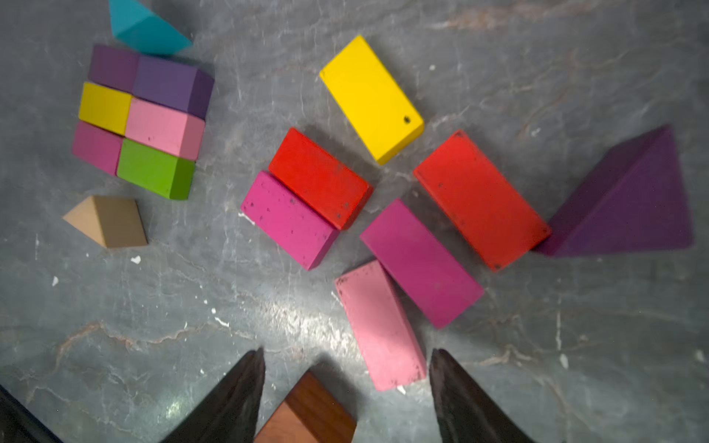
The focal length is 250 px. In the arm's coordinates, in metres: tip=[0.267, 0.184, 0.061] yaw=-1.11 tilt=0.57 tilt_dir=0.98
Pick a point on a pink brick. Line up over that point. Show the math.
Pink brick: pixel (379, 326)
Going straight down, the gripper lands at: (372, 323)
Error right in the image ≈ 0.005 m
Error up in the image ≈ -0.001 m
Image right, in the arm's axes = (cos(yaw), sin(yaw)) = (cos(-1.11), sin(-1.11)) = (0.445, -0.896)
Image up, in the arm's axes = (-sin(yaw), cos(yaw)) = (0.896, 0.445)
Move = error right * image right + error up * image up = 0.005 * (0.445, -0.896) + (-0.001) * (0.896, 0.445) = (0.001, -0.005) m
Goal = tip + move = (0.267, 0.184) + (0.001, -0.005) = (0.268, 0.179) m
Distance to move = sqrt(0.001^2 + (-0.005)^2) = 0.005 m
Lined up before the move (within 0.02 m)? 0.005 < 0.02, so yes
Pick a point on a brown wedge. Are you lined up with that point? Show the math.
Brown wedge: pixel (307, 414)
Going straight down, the gripper lands at: (372, 323)
Error right in the image ≈ -0.034 m
Error up in the image ≈ -0.048 m
Image right, in the arm's axes = (cos(yaw), sin(yaw)) = (cos(-1.11), sin(-1.11)) = (0.445, -0.896)
Image up, in the arm's axes = (-sin(yaw), cos(yaw)) = (0.896, 0.445)
Move = error right * image right + error up * image up = -0.034 * (0.445, -0.896) + (-0.048) * (0.896, 0.445) = (-0.058, 0.009) m
Goal = tip + move = (0.267, 0.184) + (-0.058, 0.009) = (0.209, 0.193) m
Distance to move = sqrt((-0.058)^2 + 0.009^2) = 0.059 m
Lined up (within 0.02 m)? 0.059 >= 0.02, so no
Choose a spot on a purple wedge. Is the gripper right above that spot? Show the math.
Purple wedge: pixel (629, 207)
Going straight down, the gripper lands at: (372, 323)
Error right in the image ≈ 0.100 m
Error up in the image ≈ 0.057 m
Image right, in the arm's axes = (cos(yaw), sin(yaw)) = (cos(-1.11), sin(-1.11)) = (0.445, -0.896)
Image up, in the arm's axes = (-sin(yaw), cos(yaw)) = (0.896, 0.445)
Move = error right * image right + error up * image up = 0.100 * (0.445, -0.896) + 0.057 * (0.896, 0.445) = (0.096, -0.064) m
Goal = tip + move = (0.267, 0.184) + (0.096, -0.064) = (0.363, 0.120) m
Distance to move = sqrt(0.096^2 + (-0.064)^2) = 0.115 m
Lined up (within 0.02 m)? 0.115 >= 0.02, so no
